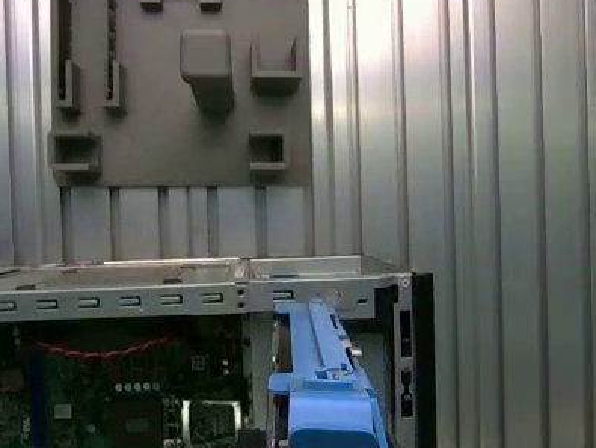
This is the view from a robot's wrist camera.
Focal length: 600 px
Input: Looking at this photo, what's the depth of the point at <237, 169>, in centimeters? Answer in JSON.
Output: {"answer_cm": 49.0}
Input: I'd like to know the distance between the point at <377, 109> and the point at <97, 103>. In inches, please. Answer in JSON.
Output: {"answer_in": 9.1}
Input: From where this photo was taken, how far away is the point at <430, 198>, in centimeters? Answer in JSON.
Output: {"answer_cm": 50.7}
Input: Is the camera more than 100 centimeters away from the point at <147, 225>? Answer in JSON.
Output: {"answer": false}
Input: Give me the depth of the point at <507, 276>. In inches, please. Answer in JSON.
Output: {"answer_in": 20.2}
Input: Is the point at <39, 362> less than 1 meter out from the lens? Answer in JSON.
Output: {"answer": true}
